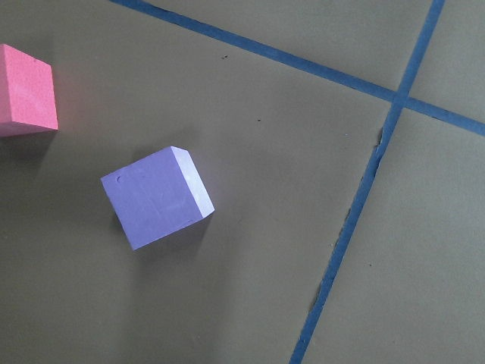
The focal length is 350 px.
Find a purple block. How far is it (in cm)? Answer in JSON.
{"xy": [157, 193], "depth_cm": 26.1}
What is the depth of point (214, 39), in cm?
31.5
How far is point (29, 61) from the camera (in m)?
0.295
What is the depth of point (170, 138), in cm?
32.1
